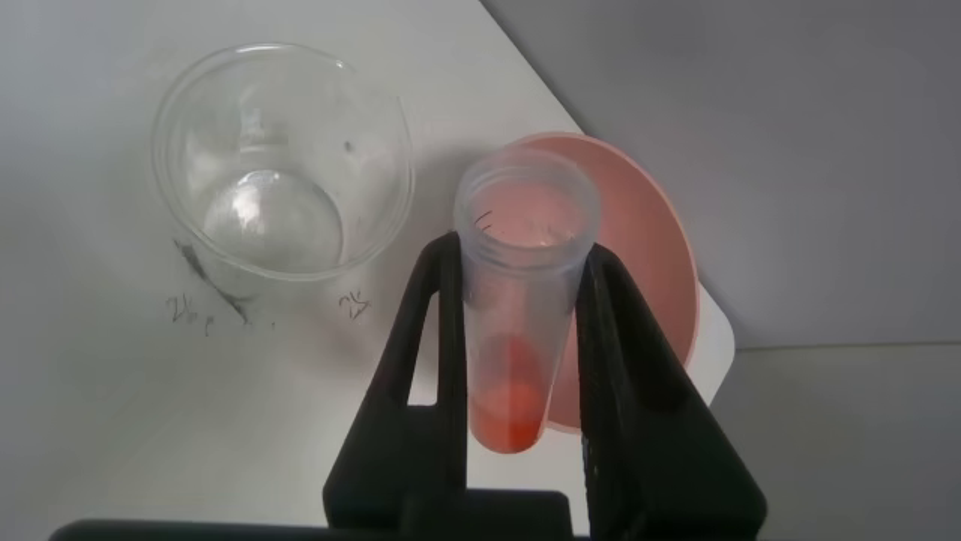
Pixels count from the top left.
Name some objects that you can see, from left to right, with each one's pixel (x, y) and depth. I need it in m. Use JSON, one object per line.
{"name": "clear plastic cup", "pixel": [286, 163], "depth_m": 0.254}
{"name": "pink bowl", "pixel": [638, 223], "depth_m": 0.287}

